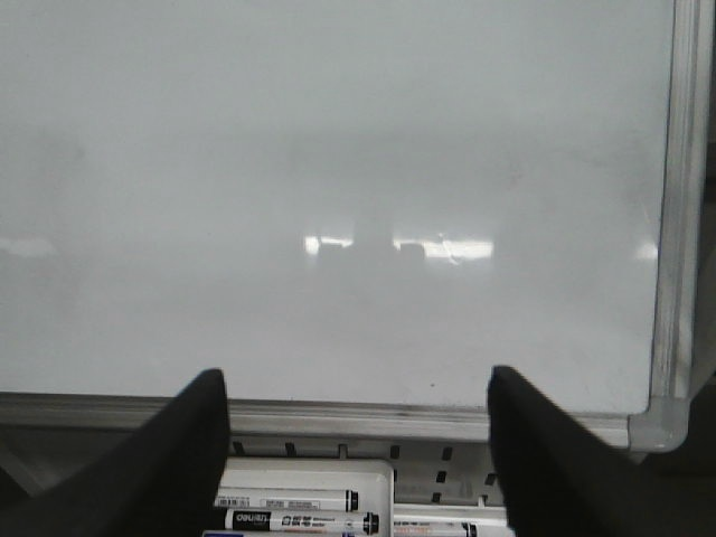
Is the gap between the fingertips and the whiteboard near <324, 200> smaller than 9 centimeters? Answer in JSON.
=> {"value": false}
How far does the marker near <329, 500> sit to either side of the jaws (centimeters)? Answer in JSON. Use signs: + is right.
=> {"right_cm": -2.2}
The marker near <329, 500>: how far above or below the gripper axis, as the wrist camera sees it (centimeters)? Answer in JSON. Positive means down.
=> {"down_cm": 24.7}
